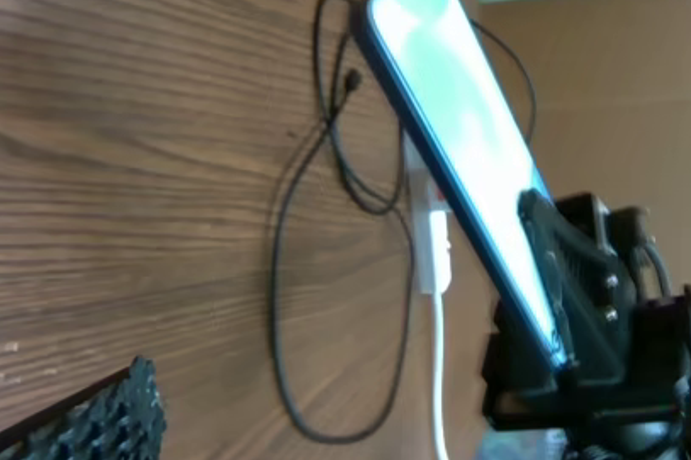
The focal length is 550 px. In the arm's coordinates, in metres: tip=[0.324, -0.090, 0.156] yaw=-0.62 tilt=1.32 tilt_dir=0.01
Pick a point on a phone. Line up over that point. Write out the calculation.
Phone: at (415, 33)
Where the gripper would land: left of the picture
Offset right in the picture: about 0.054 m
Offset up in the picture: about 0.095 m
Picture right, in the arm's axes = (cos(yaw), sin(yaw)) = (cos(-0.62), sin(-0.62)) = (0.814, -0.581)
Picture up, in the arm's axes = (-sin(yaw), cos(yaw)) = (0.581, 0.814)
Move = offset right * picture right + offset up * picture up = 0.054 * (0.814, -0.581) + 0.095 * (0.581, 0.814) = (0.099, 0.046) m
Target = tip + move = (0.324, -0.090) + (0.099, 0.046) = (0.423, -0.044) m
Distance to move = sqrt(0.099^2 + 0.046^2) = 0.109 m
Lined up before the move (within 0.02 m)? 0.109 >= 0.02, so no
